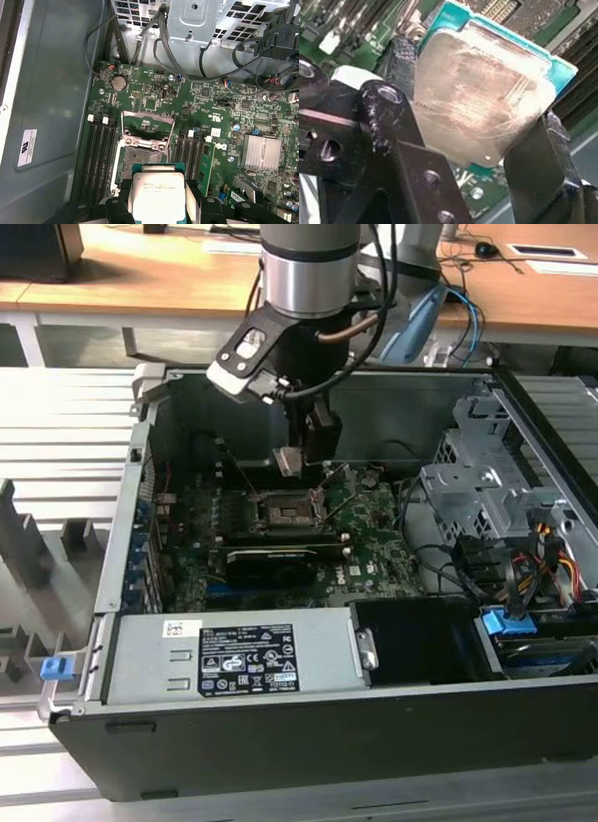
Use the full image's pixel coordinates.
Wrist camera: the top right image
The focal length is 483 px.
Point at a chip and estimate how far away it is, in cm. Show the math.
Location: (489, 101)
Opposite edges: (417, 59), (532, 124)
Apparent span = √((532 − 417)² + (124 − 59)²) = 132 px
Actual span ≈ 4.1 cm
Depth = focal length × actual span / apparent span = 483 × 4.1 / 132 = 15.0 cm
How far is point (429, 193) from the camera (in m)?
0.08
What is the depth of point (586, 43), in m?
0.25
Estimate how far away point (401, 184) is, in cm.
8.2
